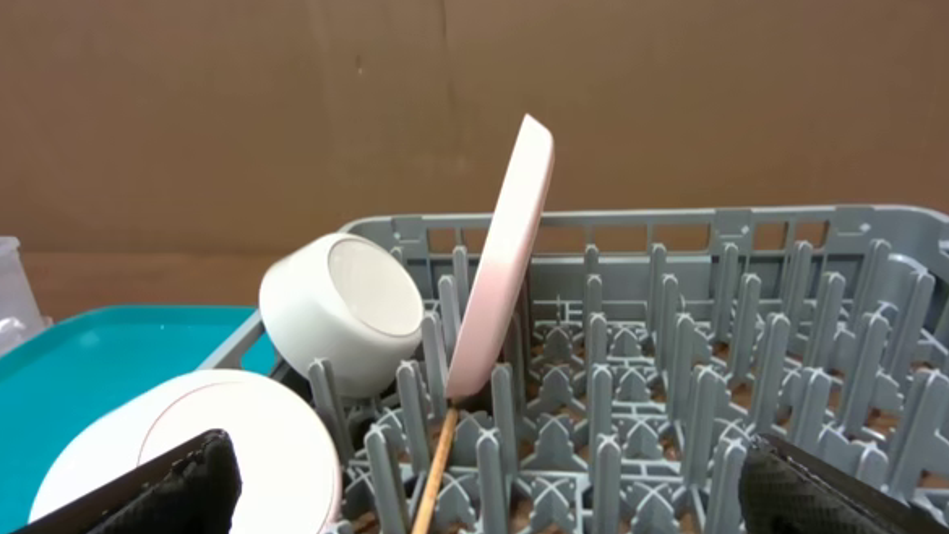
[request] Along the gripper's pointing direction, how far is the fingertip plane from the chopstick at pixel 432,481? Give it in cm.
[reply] 14.6
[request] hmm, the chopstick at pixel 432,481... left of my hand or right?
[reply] left
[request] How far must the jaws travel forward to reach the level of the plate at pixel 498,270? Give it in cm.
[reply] 16.4
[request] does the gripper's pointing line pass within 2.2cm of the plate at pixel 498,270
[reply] No
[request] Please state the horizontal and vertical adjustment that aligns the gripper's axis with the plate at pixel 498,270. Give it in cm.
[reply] right: 0.5 / down: 3.8
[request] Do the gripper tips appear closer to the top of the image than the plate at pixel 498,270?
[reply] No
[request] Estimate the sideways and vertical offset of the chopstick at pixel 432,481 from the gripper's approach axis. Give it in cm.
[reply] left: 3.2 / down: 16.0
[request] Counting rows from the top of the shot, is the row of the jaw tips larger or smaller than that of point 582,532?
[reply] Smaller
